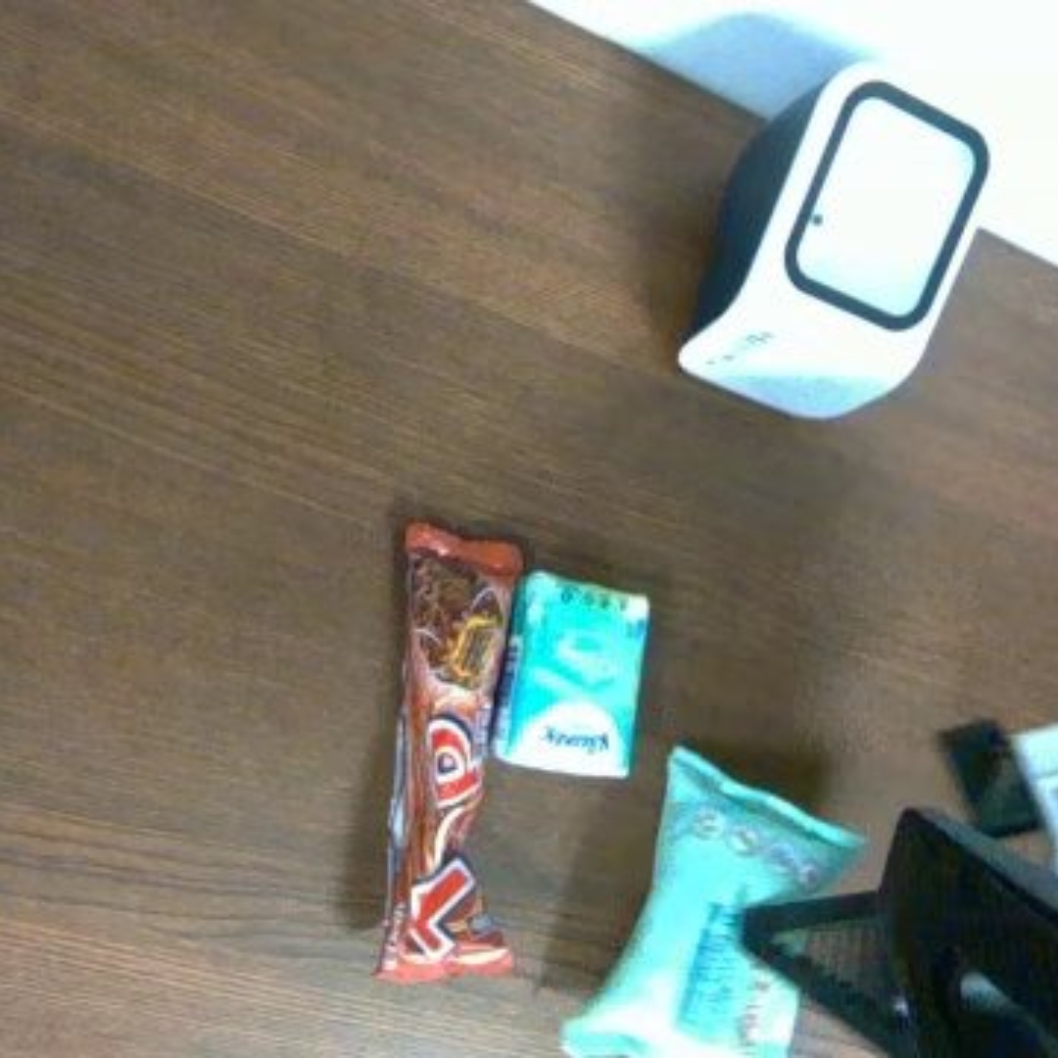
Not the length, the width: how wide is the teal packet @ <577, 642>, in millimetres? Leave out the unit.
53
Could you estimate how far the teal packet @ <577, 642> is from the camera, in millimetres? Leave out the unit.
378
